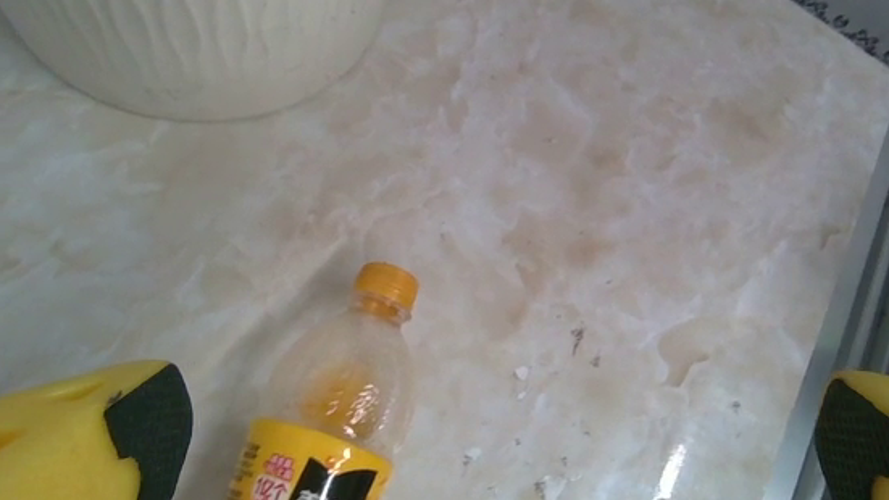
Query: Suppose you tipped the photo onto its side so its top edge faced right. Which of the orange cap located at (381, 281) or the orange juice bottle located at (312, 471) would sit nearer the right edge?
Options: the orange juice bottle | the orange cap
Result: the orange cap
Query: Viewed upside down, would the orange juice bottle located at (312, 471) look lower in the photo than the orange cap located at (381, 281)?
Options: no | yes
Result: no
